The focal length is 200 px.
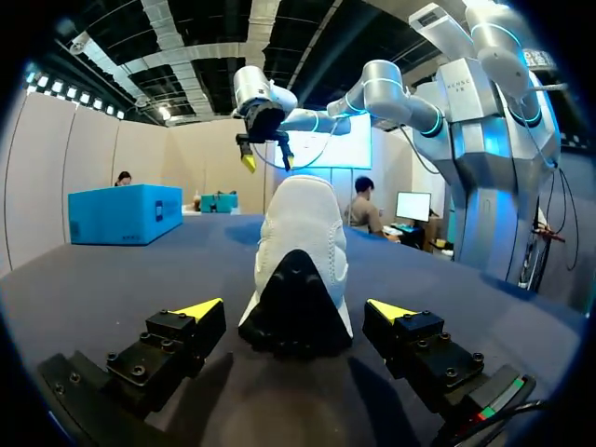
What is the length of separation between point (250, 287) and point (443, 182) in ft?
10.05

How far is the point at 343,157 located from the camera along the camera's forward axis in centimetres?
188.6

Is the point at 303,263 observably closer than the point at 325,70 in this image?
Yes

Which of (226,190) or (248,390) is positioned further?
(226,190)

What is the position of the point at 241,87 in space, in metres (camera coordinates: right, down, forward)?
(-0.150, -0.387, 0.424)

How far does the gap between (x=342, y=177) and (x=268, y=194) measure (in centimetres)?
91.8

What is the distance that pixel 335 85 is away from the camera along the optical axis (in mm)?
3813

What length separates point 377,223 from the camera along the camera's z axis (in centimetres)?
182.8

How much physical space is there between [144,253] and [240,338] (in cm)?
30.7

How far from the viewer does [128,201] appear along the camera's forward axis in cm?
32.4

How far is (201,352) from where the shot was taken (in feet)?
0.23

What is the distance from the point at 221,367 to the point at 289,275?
82 mm

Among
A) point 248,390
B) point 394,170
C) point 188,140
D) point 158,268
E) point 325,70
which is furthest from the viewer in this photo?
point 325,70

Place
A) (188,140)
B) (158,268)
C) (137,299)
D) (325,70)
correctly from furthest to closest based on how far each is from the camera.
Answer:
(325,70) > (188,140) > (158,268) > (137,299)

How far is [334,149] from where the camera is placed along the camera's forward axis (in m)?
1.90

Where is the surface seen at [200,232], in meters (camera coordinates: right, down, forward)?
(-0.285, 0.012, 0.539)

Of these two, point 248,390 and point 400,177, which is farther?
point 400,177

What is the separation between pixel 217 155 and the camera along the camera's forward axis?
7.449ft

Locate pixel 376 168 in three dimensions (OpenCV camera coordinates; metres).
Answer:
(1.098, -0.822, 2.449)

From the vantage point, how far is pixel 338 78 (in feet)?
11.75

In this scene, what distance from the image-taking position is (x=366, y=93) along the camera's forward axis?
44.8 centimetres

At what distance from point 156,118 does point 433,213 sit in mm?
7133

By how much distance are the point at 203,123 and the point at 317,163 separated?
1.66 meters
